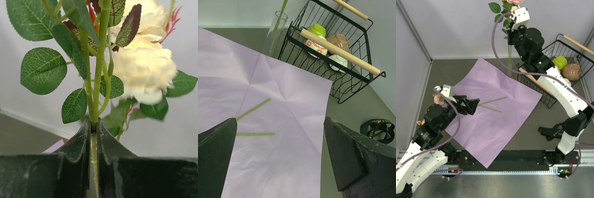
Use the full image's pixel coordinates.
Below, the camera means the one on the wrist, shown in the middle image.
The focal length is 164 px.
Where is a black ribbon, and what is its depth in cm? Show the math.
Pixel: (379, 129)
Opposite edges: (364, 122), (394, 135)
Apparent span = √((394 − 364)² + (135 − 122)²) = 33 px
Actual span ≈ 12.3 cm
Depth = focal length × actual span ÷ apparent span = 164 × 12.3 ÷ 33 = 61.1 cm
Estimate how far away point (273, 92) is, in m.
0.533
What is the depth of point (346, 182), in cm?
9.8
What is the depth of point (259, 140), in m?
0.437
